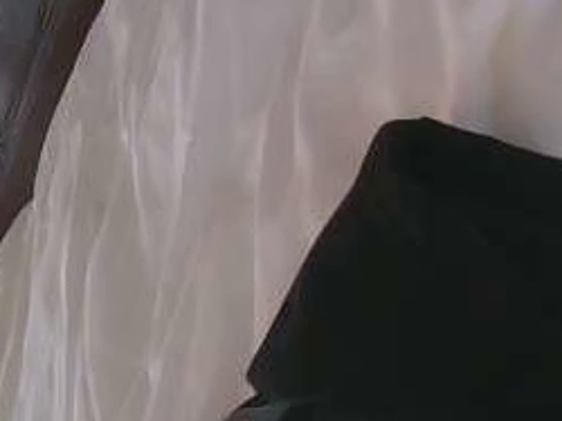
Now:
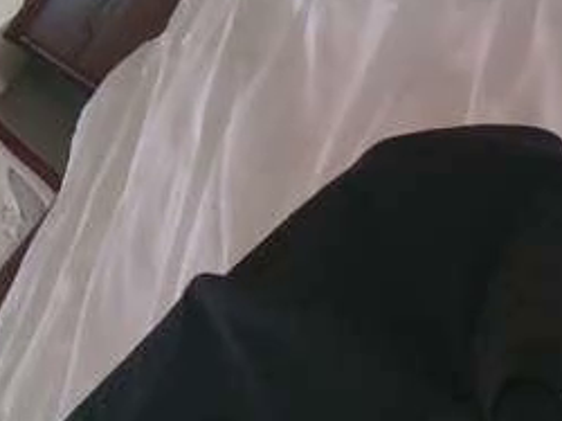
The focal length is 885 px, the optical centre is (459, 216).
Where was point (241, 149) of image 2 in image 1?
[97, 314]
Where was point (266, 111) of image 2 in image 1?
[112, 267]
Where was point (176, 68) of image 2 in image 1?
[46, 231]
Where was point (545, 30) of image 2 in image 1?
[303, 132]
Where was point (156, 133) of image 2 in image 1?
[36, 309]
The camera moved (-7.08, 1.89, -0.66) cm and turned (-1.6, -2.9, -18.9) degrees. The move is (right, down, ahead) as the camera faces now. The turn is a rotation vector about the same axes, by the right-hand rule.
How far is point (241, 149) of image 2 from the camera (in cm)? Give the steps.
In image 1: (97, 314)
Lens distortion: small
Corrected for the turn = (97, 314) rotated by (1.6, 2.9, 18.9) degrees = (140, 175)
Disparity in x = 140 - 241 = -101 px
Pixels from centre = 140 - 459 = -319 px
Depth = (focal length · move right - pixels from centre · move ahead) / disparity = (885 · (-7.08) - (-319) · (-0.66)) / (-101) = (-6265.8 - 210.54) / (-101) = -6476.34 / (-101) = 64.1 cm
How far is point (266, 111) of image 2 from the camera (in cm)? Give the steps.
In image 1: (112, 267)
Lens distortion: small
Corrected for the turn = (112, 267) rotated by (1.6, 2.9, 18.9) degrees = (168, 136)
Disparity in x = 168 - 266 = -98 px
Pixels from centre = 168 - 459 = -291 px
Depth = (focal length · move right - pixels from centre · move ahead) / disparity = (885 · (-7.08) - (-291) · (-0.66)) / (-98) = (-6265.8 - 192.06) / (-98) = -6457.86 / (-98) = 65.9 cm
